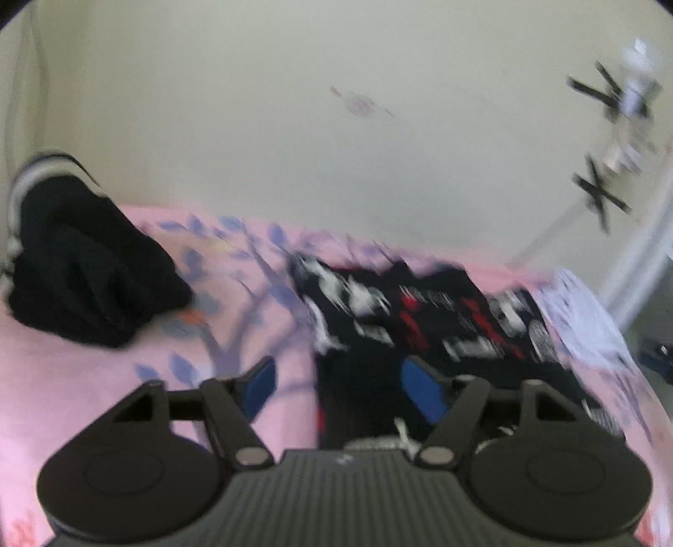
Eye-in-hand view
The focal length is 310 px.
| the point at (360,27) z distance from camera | 29.5 cm. |
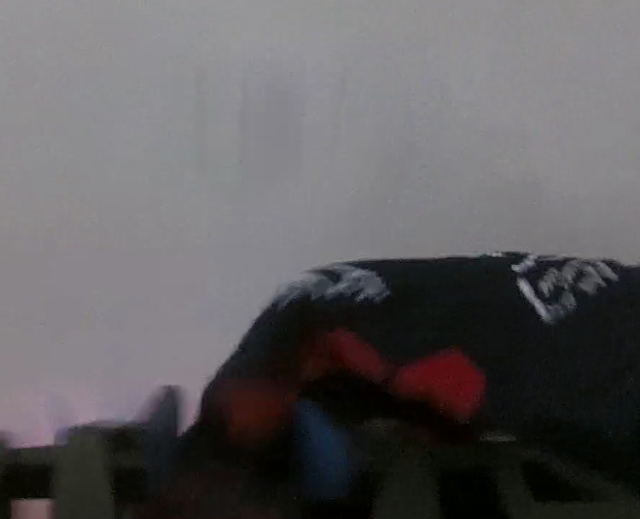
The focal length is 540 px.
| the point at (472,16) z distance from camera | 29.0 cm. |
